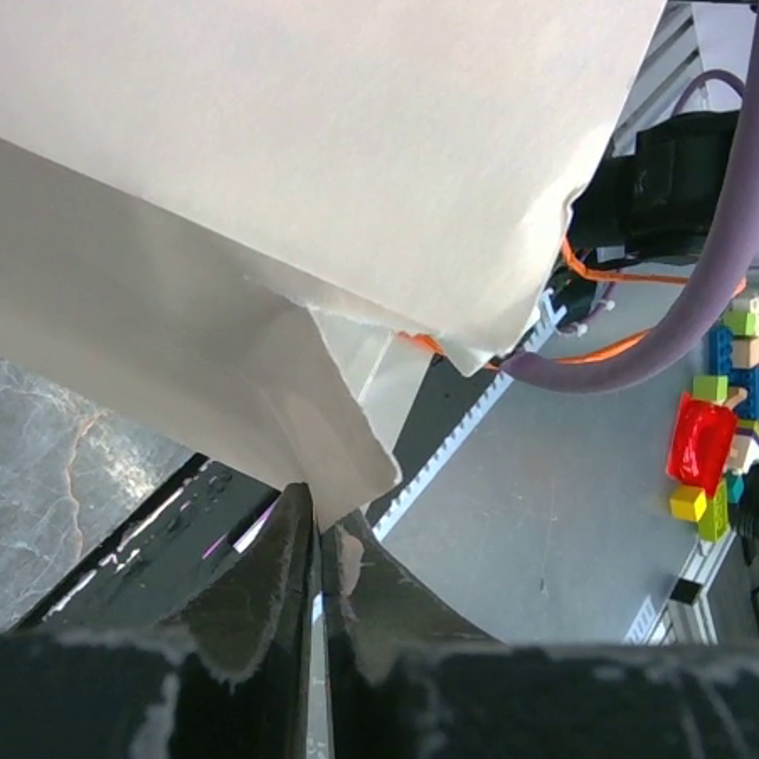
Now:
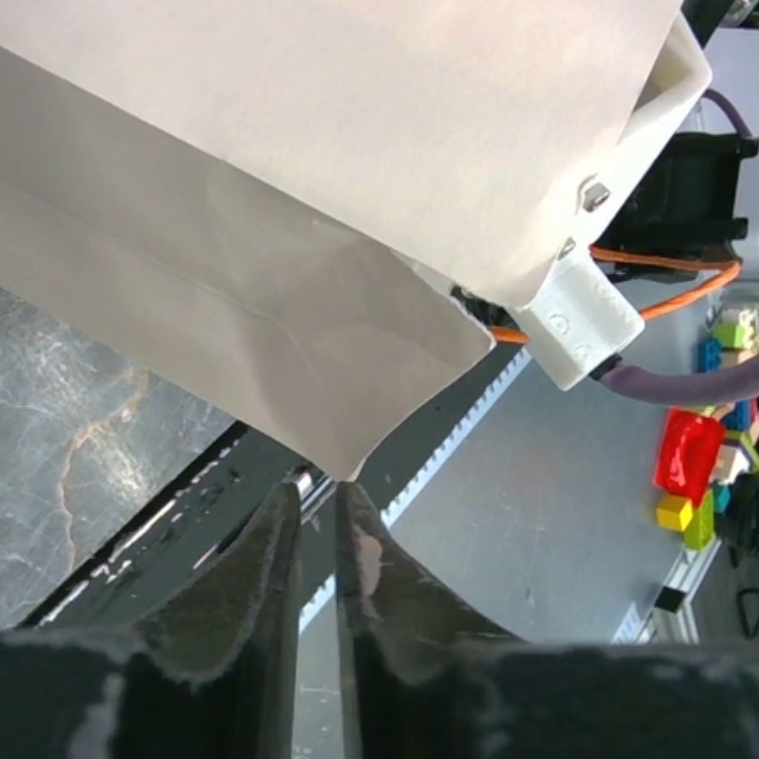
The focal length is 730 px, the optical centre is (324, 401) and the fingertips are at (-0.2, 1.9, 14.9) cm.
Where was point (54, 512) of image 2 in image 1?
[61, 499]
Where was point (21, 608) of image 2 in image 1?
[28, 597]
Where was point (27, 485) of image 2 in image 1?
[33, 472]
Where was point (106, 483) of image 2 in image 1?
[114, 470]
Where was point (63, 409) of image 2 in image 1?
[68, 395]
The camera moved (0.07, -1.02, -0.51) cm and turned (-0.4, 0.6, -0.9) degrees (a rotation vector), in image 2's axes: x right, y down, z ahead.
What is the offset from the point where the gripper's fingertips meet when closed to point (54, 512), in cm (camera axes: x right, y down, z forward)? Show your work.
Match in image 1: (61, 499)
Lens distortion: small
Without the rotation = (61, 499) rotated by (0.4, -0.6, 0.9) degrees = (51, 490)
Disparity in y = 490 - 512 = -22 px
Pixels from centre = 490 - 401 = 89 px
Depth = (focal length × move down - pixels from centre × move ahead) / disparity = (730 × (-1.02) - 89 × (-0.51)) / (-22) = (-744.6 - (-45.39)) / (-22) = -699.21 / (-22) = 31.8 cm
Right of the camera = (x - centre x) × depth / focal length = (54 - 324) × 31.8 / 730 = -11.8 cm
Down from the camera = (y - centre y) × depth / focal length = (512 - 401) × 31.8 / 730 = 4.8 cm
From the fingertips = (right, down, depth) - fingertips = (-11.8, 4.8, 31.8) - (-0.2, 1.9, 14.9) = (-11.6, 2.9, 16.9) cm
Would the fingertips close on that exact spot? no
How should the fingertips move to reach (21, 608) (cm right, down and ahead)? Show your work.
Match in image 1: (28, 597)
Lens distortion: small
Without the rotation = (28, 597) rotated by (0.4, -0.6, 0.9) degrees = (17, 588)
Disparity in y = 588 - 608 = -20 px
Pixels from centre = 588 - 401 = 187 px
Depth = (focal length × move down - pixels from centre × move ahead) / disparity = (730 × (-1.02) - 187 × (-0.51)) / (-20) = (-744.6 - (-95.37)) / (-20) = -649.23 / (-20) = 32.5 cm
Right of the camera = (x - centre x) × depth / focal length = (21 - 324) × 32.5 / 730 = -13.5 cm
Down from the camera = (y - centre y) × depth / focal length = (608 - 401) × 32.5 / 730 = 9.2 cm
From the fingertips = (right, down, depth) - fingertips = (-13.5, 9.2, 32.5) - (-0.2, 1.9, 14.9) = (-13.3, 7.3, 17.6) cm
Would the fingertips close on that exact spot? no
